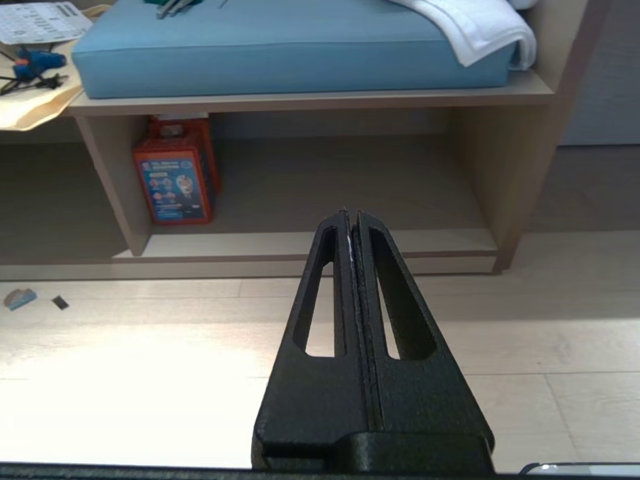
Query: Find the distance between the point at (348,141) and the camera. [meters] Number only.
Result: 1.265
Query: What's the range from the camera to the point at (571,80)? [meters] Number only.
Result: 0.706
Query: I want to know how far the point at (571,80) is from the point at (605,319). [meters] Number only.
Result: 0.501
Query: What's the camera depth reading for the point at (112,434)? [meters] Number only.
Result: 0.739
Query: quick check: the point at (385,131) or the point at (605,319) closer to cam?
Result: point at (605,319)
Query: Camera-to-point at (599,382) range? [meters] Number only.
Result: 0.805
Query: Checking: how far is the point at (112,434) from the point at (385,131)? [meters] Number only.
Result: 1.007
